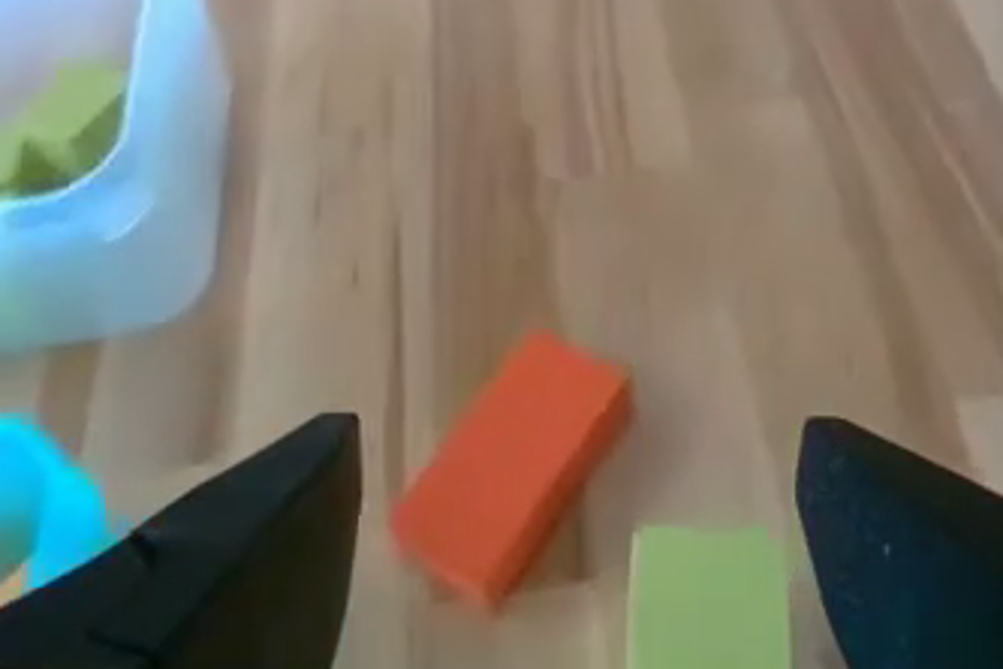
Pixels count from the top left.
The real width of the orange bar seen at <540, 426> is roughly 0.032 meters.
The orange bar seen at <540, 426> lies at roughly 0.229 meters from the camera.
In camera coordinates, the green cube seen at <706, 652> has a depth of 0.181 meters.
